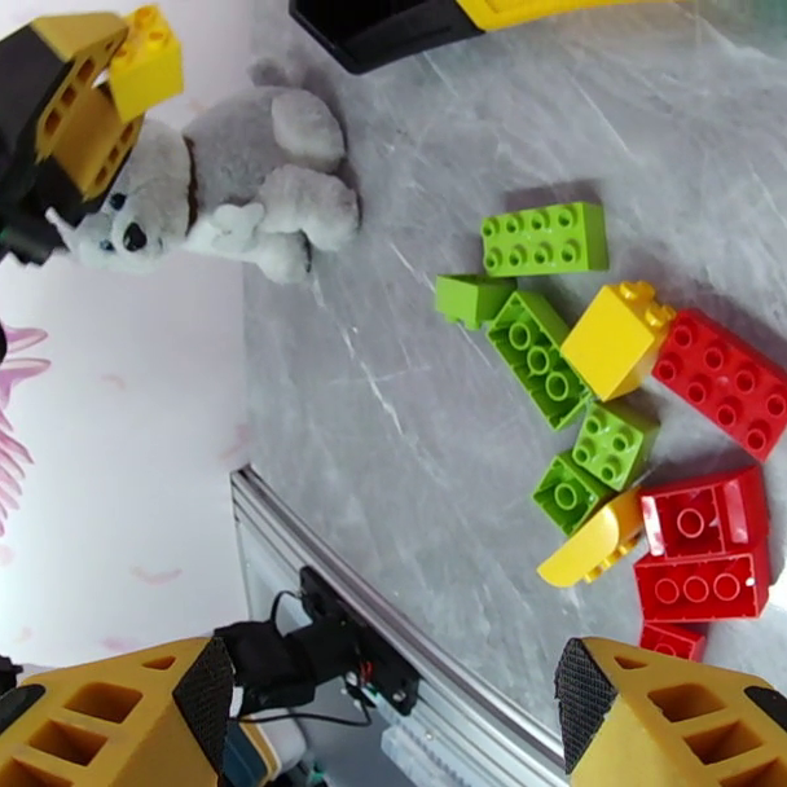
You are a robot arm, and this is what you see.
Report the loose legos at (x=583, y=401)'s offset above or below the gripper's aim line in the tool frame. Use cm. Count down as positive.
2.7
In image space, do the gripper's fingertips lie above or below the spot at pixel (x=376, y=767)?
above
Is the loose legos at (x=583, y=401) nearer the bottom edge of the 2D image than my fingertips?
no
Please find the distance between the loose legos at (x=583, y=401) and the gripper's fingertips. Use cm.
17.7
